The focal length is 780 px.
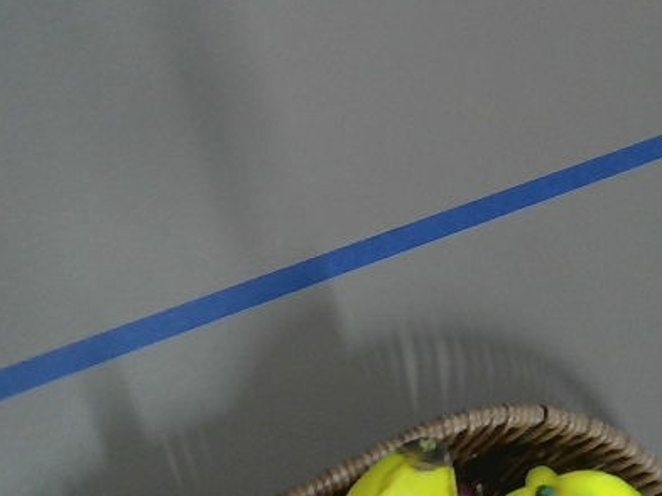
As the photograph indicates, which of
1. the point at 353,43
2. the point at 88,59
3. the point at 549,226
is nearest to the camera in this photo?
the point at 88,59

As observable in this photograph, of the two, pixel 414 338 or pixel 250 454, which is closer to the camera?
pixel 250 454

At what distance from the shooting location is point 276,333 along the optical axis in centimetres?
29.6

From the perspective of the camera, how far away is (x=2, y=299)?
0.26m

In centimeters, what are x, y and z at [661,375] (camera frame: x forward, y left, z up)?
(36.9, -14.7, -5.7)

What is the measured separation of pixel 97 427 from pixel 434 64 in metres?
0.19

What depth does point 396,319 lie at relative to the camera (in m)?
0.32

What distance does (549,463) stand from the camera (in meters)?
0.31

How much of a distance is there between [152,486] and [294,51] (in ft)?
0.56

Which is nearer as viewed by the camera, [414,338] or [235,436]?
[235,436]

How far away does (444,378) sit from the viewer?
1.066 ft

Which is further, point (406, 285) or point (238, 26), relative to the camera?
point (406, 285)

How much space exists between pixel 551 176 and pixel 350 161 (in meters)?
0.09

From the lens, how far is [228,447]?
28.9 centimetres

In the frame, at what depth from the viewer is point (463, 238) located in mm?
327

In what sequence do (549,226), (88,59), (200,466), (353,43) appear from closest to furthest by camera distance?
1. (88,59)
2. (200,466)
3. (353,43)
4. (549,226)

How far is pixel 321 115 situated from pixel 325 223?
0.04m

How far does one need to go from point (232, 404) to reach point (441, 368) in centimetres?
8.9

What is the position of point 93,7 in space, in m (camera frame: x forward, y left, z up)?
(0.265, 0.083, 0.085)

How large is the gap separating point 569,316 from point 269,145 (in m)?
0.15

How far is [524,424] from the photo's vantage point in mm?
284

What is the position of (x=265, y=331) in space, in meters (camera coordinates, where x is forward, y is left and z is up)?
(0.294, 0.025, -0.032)

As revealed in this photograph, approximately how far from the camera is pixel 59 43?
0.854 feet
